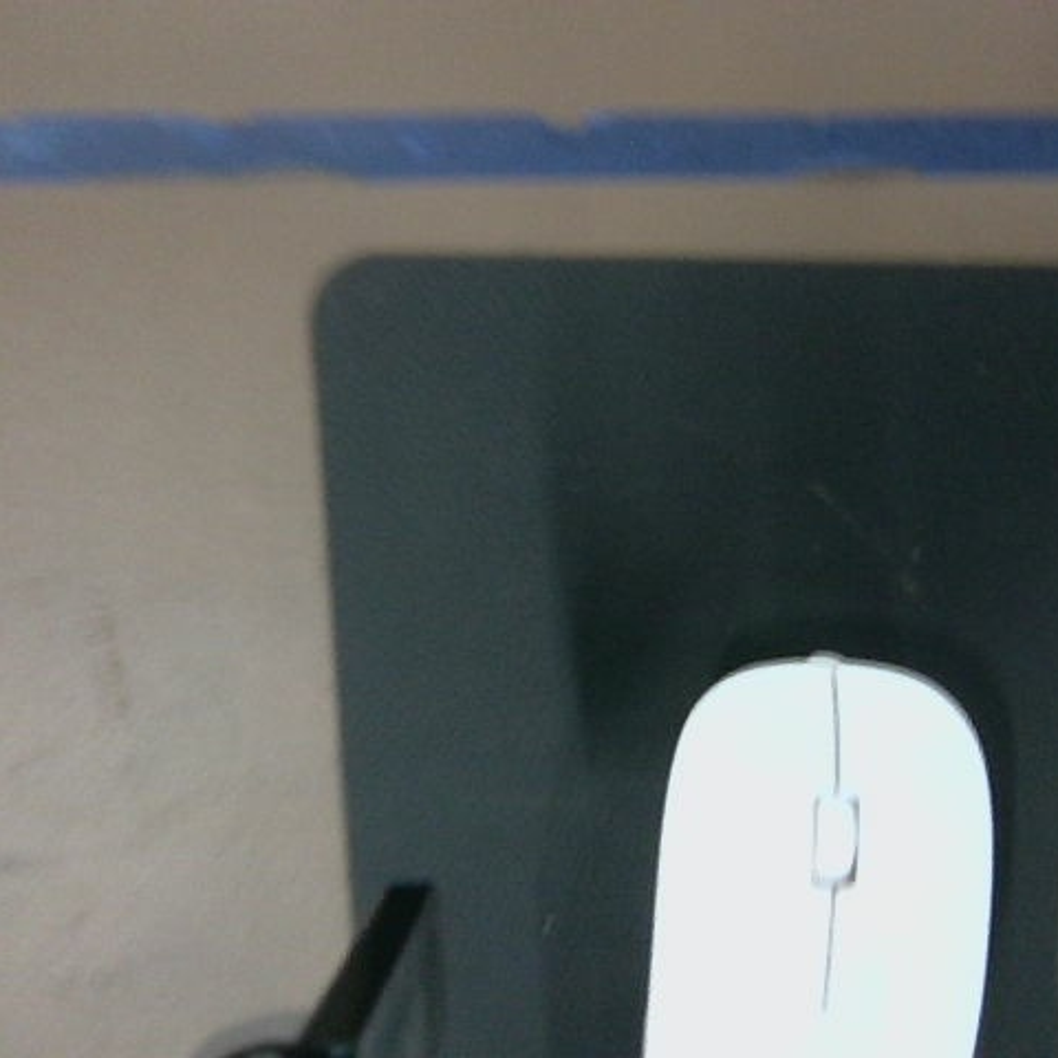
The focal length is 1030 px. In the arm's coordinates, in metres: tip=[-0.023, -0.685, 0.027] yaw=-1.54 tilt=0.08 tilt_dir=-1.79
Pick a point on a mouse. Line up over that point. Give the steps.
Mouse: at (825, 882)
Going straight down, the gripper lands at: (740, 882)
Offset right in the picture ≈ 0.014 m
Offset up in the picture ≈ -0.001 m
Picture right, in the arm's axes = (cos(yaw), sin(yaw)) = (cos(-1.54), sin(-1.54)) = (0.031, -1.000)
Picture up, in the arm's axes = (-sin(yaw), cos(yaw)) = (1.000, 0.031)
Move = offset right × picture right + offset up × picture up = 0.014 × (0.031, -1.000) + (-0.001) × (1.000, 0.031) = (-0.001, -0.014) m
New position = tip + move = (-0.023, -0.685) + (-0.001, -0.014) = (-0.024, -0.699) m
Length of the move = √((-0.001)² + (-0.014)²) = 0.014 m
Lined up already (within 0.02 m)? 0.014 < 0.02, so yes
